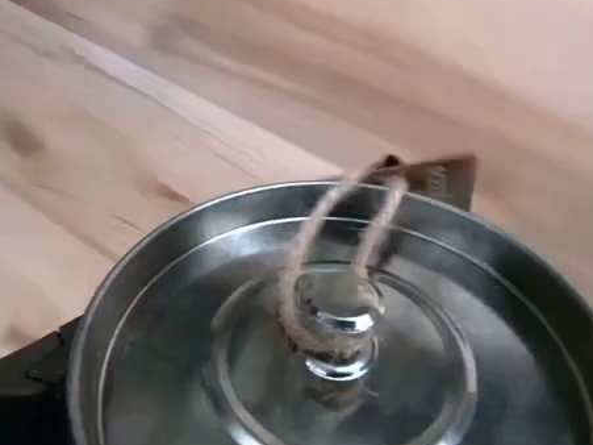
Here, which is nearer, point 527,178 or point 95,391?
point 95,391

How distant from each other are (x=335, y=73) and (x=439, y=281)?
112 mm

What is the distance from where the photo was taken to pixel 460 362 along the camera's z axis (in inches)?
3.06

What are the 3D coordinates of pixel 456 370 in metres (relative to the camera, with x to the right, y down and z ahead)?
(0.029, 0.026, 0.077)

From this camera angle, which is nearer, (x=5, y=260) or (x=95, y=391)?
(x=95, y=391)

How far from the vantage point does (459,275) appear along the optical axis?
8.7 centimetres

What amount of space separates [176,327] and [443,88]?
129 millimetres

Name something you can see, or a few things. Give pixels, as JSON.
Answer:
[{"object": "silvery metal candle stick holder", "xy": [339, 324]}]

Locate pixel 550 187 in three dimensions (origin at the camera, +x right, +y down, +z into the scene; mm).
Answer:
(87, -12, 148)

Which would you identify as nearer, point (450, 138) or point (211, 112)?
point (450, 138)

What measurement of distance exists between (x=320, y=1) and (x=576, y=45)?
3.68 inches

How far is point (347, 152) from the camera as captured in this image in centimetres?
17.1

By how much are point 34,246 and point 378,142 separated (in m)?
0.198

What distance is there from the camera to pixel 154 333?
0.257ft

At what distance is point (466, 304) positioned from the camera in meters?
0.085

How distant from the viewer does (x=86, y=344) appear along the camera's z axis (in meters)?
0.065

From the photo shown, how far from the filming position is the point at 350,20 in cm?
16.8

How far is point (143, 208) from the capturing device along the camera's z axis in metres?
0.208
